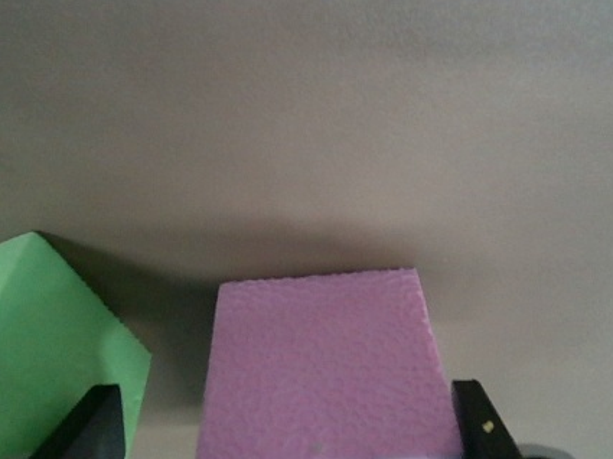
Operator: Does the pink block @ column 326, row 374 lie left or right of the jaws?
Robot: right
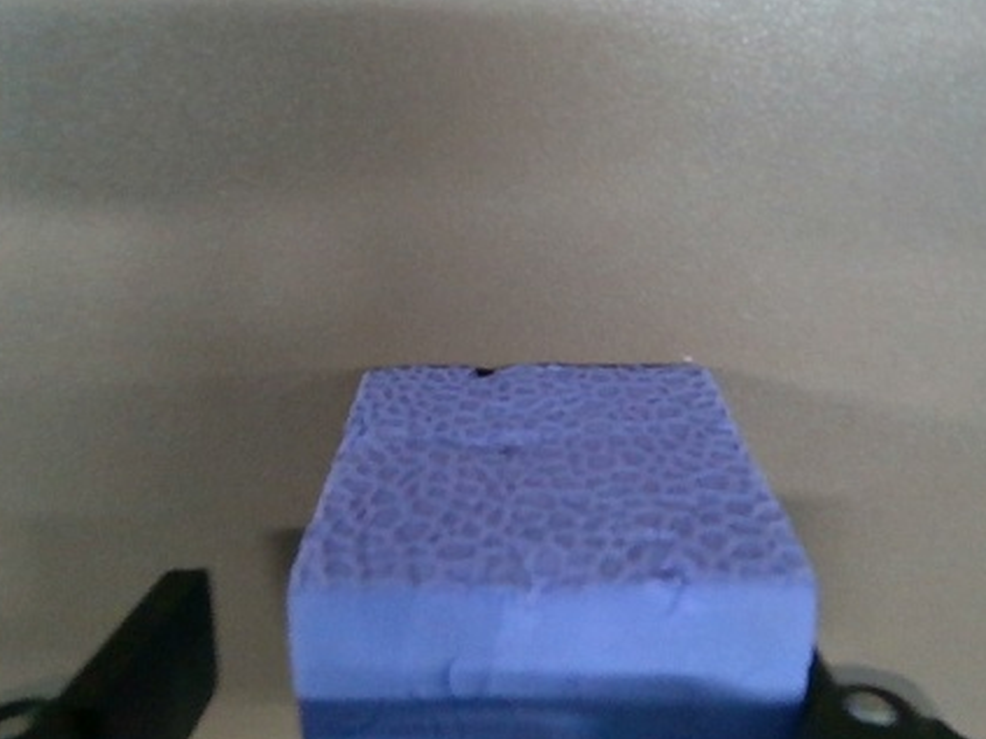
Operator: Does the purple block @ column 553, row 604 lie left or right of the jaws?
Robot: right
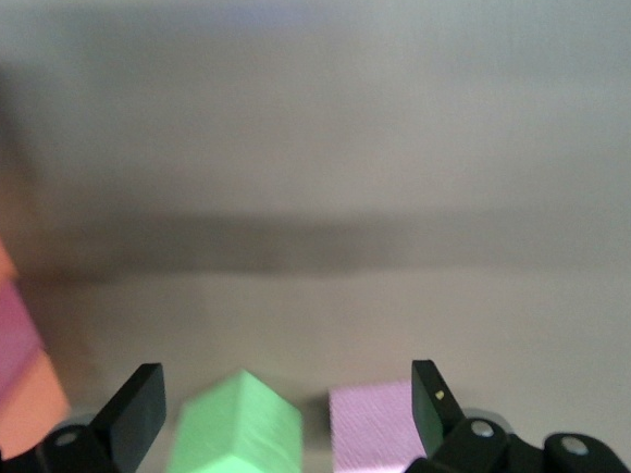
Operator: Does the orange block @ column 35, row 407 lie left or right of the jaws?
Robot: left
